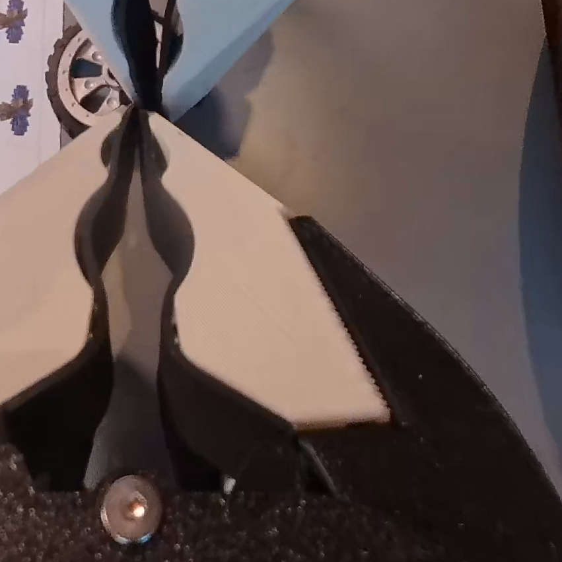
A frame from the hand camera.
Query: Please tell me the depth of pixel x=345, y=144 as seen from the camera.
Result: 6.7 inches.
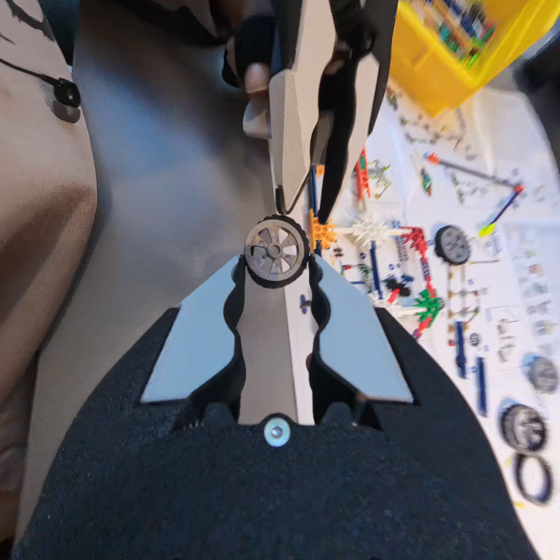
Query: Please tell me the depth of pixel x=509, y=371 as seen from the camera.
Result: 9.8 inches.
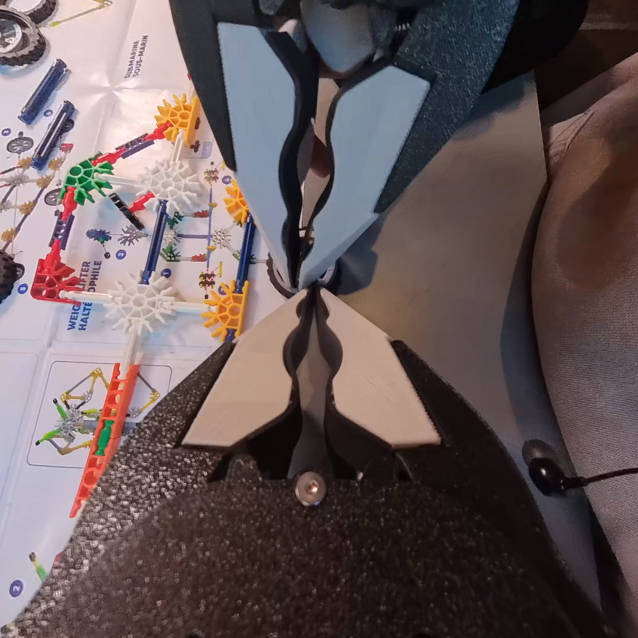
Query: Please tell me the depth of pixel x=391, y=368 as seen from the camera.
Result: 3.4 inches.
